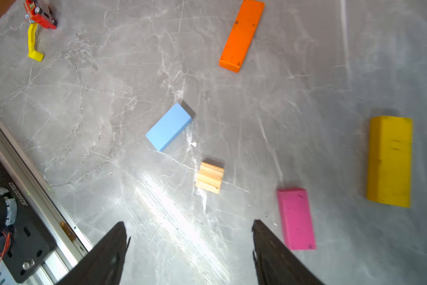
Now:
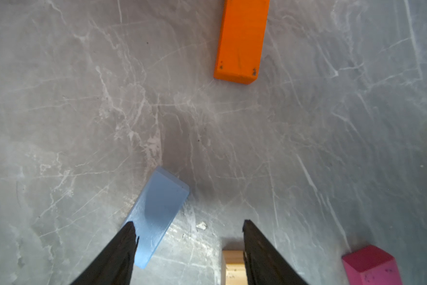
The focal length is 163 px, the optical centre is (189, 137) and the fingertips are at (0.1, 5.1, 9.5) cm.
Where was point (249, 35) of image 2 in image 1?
[239, 45]
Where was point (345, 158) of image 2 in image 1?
[289, 127]
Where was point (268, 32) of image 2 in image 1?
[254, 47]
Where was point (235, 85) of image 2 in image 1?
[230, 72]
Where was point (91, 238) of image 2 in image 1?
[135, 134]
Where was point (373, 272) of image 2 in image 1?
[289, 194]
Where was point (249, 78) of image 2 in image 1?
[236, 67]
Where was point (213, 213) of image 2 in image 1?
[202, 138]
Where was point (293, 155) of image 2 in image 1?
[256, 117]
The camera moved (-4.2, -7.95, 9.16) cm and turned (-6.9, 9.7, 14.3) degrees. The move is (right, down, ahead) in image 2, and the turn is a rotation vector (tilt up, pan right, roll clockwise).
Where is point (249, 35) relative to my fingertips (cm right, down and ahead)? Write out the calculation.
In image 1: (239, 45)
Lens distortion: small
Without the rotation = (239, 45) rotated by (6.9, -9.7, -14.3) degrees = (185, 13)
Shift in x = 185 − 249 = -64 px
Pixels from centre = 185 − 189 = -4 px
Depth = (focal length × move right − pixels from centre × move ahead) / shift = (163 × (-4.2) − (-4) × 9.16) / (-64) = (-684.6 − (-36.64)) / (-64) = -647.96 / (-64) = 10.1 cm
Right of the camera ≈ 3.7 cm
Down from the camera ≈ -5.9 cm
Offset = (right, down, depth) − fingertips = (3.7, -5.9, 10.1) − (0.1, 5.1, 9.5) = (3.6, -11.0, 0.6) cm
Would the fingertips close on that exact spot? no
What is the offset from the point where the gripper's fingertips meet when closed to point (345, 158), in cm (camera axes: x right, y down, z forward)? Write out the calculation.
In image 1: (289, 127)
Lens distortion: small
Without the rotation = (289, 127) rotated by (6.9, -9.7, -14.3) degrees = (249, 89)
Shift in x = 249 − 345 = -96 px
Pixels from centre = 249 − 189 = 60 px
Depth = (focal length × move right − pixels from centre × move ahead) / shift = (163 × (-4.2) − 60 × 9.16) / (-96) = (-684.6 − 549.6) / (-96) = -1234.2 / (-96) = 12.9 cm
Right of the camera ≈ 12.3 cm
Down from the camera ≈ 1.5 cm
Offset = (right, down, depth) − fingertips = (12.3, 1.5, 12.9) − (0.1, 5.1, 9.5) = (12.2, -3.6, 3.4) cm
Would the fingertips close on that exact spot? no
